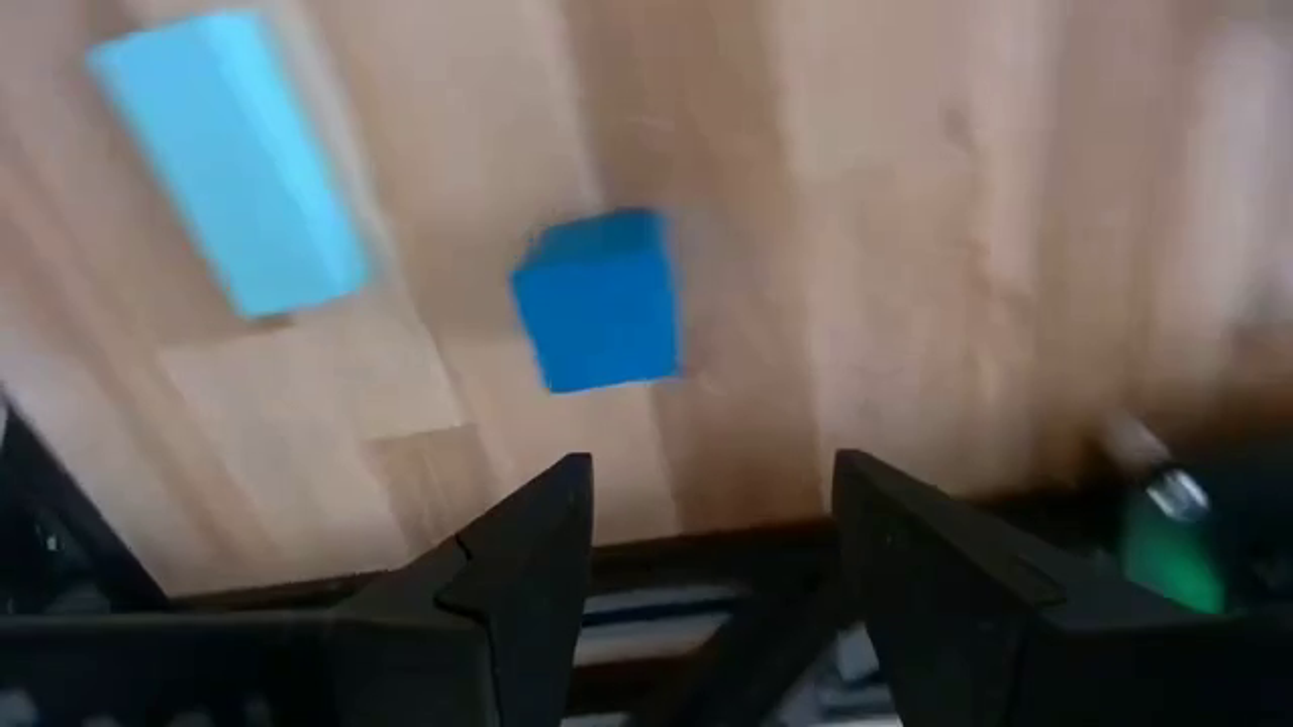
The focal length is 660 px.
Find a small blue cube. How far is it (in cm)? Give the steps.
Pixel: (590, 279)
Edge pixels: (520, 313), (671, 289)
Apparent size = sqrt((671 - 520)^2 + (313 - 289)^2) = 153 px
Physical size ≈ 3.2 cm
Depth = focal length * physical size / apparent size = 660 * 3.2 / 153 = 13.8 cm
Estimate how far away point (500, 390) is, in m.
0.186
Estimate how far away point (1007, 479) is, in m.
0.194
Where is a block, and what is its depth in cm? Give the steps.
Pixel: (190, 77)
Edge pixels: (168, 193), (314, 129)
Apparent size = sqrt((314 - 168)^2 + (193 - 129)^2) = 159 px
Physical size ≈ 3.4 cm
Depth = focal length * physical size / apparent size = 660 * 3.4 / 159 = 14.1 cm
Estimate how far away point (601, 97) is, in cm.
14.7
